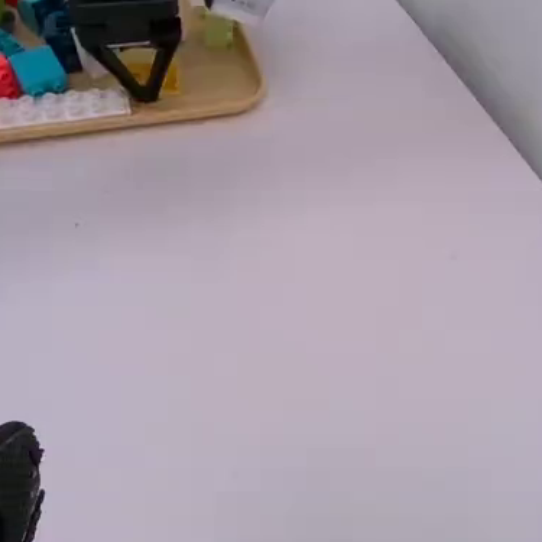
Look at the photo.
The shallow tan rectangular tray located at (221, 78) right of the gripper? Format: JSON
Answer: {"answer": false}
How far must you still advance to be level with the shallow tan rectangular tray (cm)? Roughly is fine. Format: JSON
Answer: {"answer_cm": 42}
